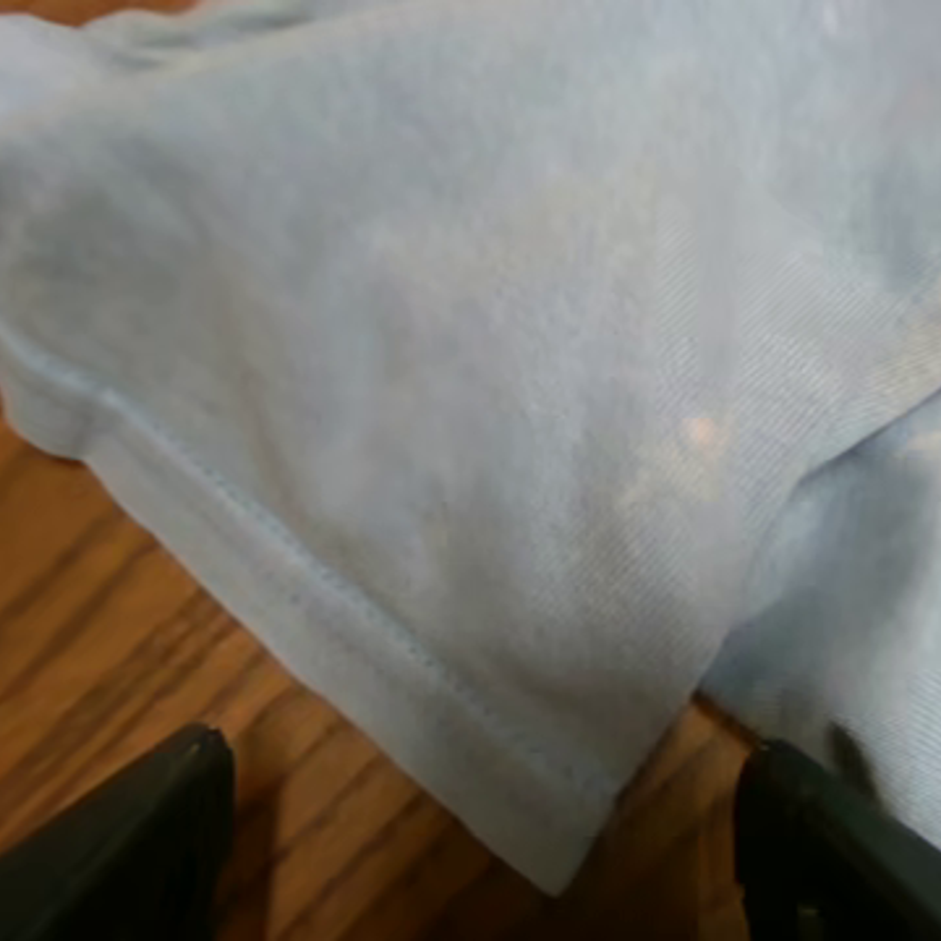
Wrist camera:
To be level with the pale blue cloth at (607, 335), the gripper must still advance 28 mm.
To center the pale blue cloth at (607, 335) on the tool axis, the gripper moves 15 mm to the right and 42 mm up.
